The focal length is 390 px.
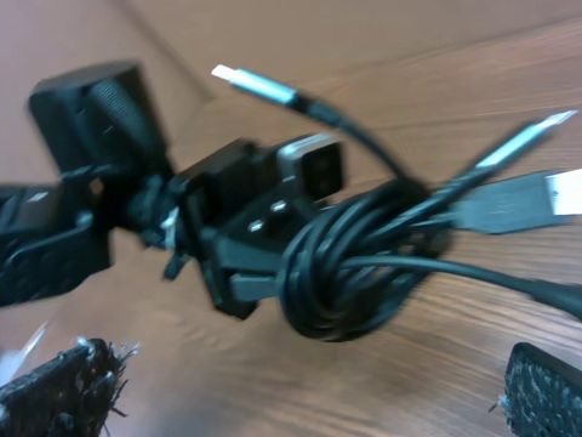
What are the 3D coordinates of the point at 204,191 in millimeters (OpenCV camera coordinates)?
(-47, -15, 221)

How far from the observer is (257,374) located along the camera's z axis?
1.547 ft

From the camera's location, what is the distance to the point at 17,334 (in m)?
0.897

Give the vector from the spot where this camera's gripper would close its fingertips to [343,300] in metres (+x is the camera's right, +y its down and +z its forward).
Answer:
(0.016, -0.001, 0.068)

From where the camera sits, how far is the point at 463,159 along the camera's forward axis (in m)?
0.463

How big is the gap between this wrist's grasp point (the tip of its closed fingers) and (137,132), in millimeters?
201

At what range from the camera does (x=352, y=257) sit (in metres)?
0.156

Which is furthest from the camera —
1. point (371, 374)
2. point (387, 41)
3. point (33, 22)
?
point (33, 22)

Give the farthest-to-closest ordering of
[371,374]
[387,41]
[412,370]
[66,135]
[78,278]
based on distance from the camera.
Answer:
[387,41] > [371,374] > [412,370] > [78,278] > [66,135]

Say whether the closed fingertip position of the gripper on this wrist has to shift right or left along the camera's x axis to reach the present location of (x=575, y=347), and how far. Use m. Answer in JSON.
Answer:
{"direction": "right", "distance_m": 0.217}

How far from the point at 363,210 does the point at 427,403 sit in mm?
263

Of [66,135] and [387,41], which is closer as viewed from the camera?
[66,135]

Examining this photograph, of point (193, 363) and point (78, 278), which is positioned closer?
point (78, 278)

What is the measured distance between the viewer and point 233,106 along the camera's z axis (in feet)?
3.234

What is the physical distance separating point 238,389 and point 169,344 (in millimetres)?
179

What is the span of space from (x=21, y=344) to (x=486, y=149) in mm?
1006

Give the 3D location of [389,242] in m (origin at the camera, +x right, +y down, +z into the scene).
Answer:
(0.040, 0.009, 0.156)

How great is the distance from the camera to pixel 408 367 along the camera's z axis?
36.6 centimetres

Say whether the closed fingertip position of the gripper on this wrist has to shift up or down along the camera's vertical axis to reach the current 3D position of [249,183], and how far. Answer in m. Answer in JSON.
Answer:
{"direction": "up", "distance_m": 0.055}

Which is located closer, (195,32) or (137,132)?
(137,132)

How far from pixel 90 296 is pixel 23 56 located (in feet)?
1.732

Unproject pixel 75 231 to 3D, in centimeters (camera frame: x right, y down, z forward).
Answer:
(-13.4, 0.8, 25.4)

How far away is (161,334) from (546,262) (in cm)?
54.1

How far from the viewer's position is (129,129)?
243mm

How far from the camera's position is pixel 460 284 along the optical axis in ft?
1.243

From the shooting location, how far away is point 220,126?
958mm

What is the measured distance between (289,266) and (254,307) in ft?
0.339
